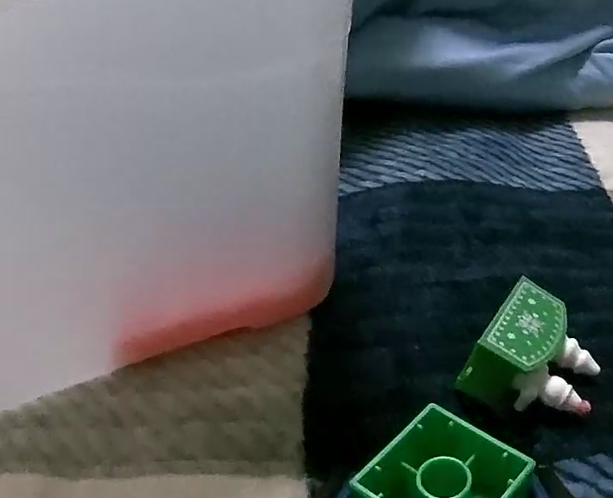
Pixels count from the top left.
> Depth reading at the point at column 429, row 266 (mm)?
Approximately 233 mm
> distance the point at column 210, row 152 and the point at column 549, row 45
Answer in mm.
Approximately 237 mm
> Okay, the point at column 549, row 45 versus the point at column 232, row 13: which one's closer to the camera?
The point at column 232, row 13
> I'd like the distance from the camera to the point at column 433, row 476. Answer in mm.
Approximately 134 mm
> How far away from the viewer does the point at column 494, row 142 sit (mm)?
Approximately 313 mm
